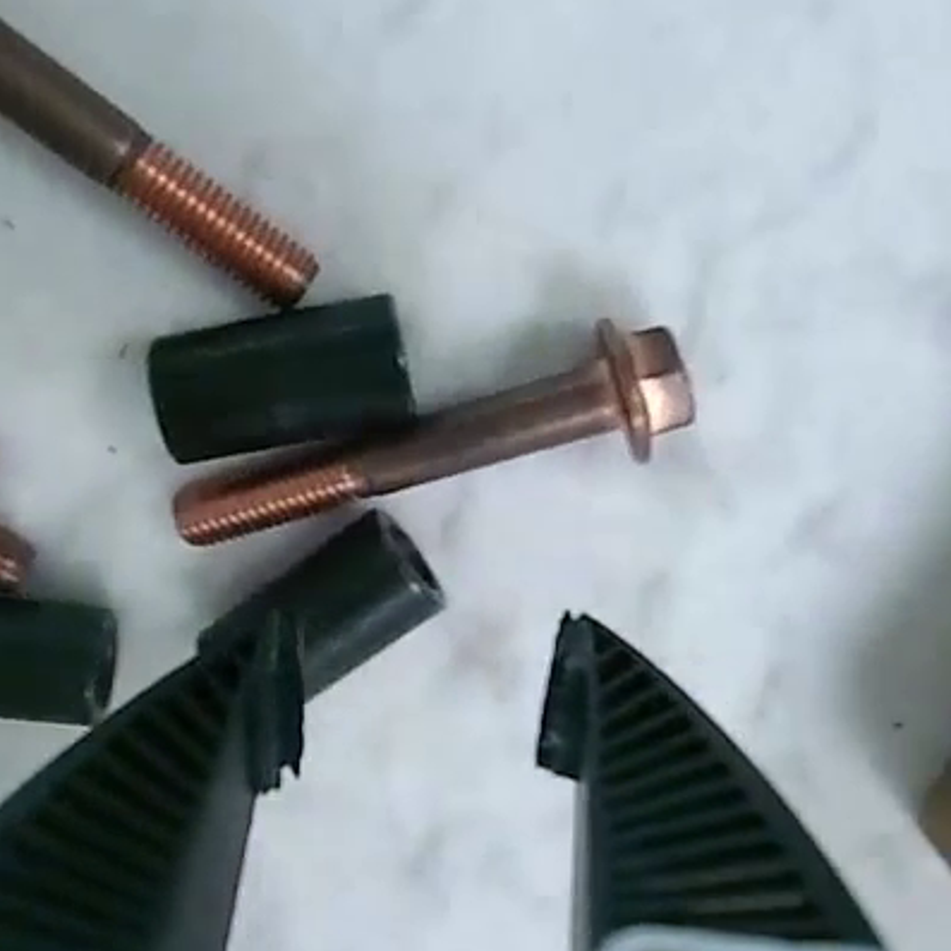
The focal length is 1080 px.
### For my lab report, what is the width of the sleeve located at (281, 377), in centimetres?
~1.6 cm

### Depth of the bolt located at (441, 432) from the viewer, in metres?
~0.140 m

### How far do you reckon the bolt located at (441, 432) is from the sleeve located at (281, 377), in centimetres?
~2.2 cm

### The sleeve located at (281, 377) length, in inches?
~1.3 in

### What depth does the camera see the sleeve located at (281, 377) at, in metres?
~0.133 m

